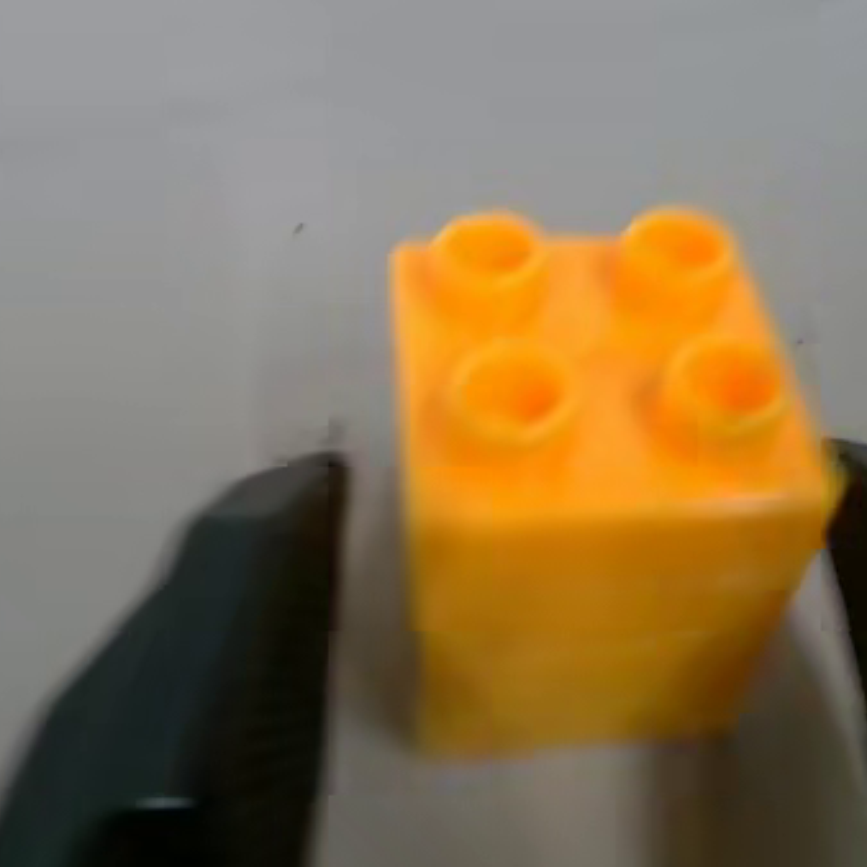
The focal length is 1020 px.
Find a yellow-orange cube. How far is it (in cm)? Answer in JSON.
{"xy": [622, 483], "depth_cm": 7.5}
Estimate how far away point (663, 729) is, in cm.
9.9
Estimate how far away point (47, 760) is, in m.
0.062
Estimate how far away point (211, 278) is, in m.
0.129
